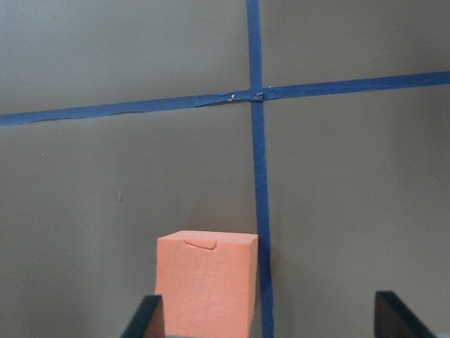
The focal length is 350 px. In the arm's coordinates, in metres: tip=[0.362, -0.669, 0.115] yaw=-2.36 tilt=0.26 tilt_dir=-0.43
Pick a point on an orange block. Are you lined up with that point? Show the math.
Orange block: at (206, 268)
Spot straight below the gripper: (270, 267)
Gap right in the image ≈ -0.038 m
Gap up in the image ≈ 0.008 m
Image right, in the arm's axes = (cos(yaw), sin(yaw)) = (cos(-2.36), sin(-2.36)) = (-0.710, -0.704)
Image up, in the arm's axes = (-sin(yaw), cos(yaw)) = (0.704, -0.710)
Move = gap right × image right + gap up × image up = -0.038 × (-0.710, -0.704) + 0.008 × (0.704, -0.710) = (0.033, 0.021) m
Goal = tip + move = (0.362, -0.669) + (0.033, 0.021) = (0.395, -0.648) m
Length of the move = √(0.033² + 0.021²) = 0.039 m
Lined up (within 0.02 m)? 0.039 ≥ 0.02, so no
